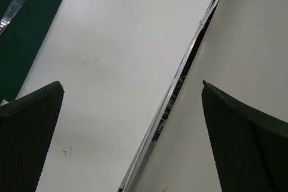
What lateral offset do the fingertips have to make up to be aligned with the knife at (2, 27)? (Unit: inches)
Close to 8.7 inches left.

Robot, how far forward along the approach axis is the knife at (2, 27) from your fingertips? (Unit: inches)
Something like 7.8 inches.

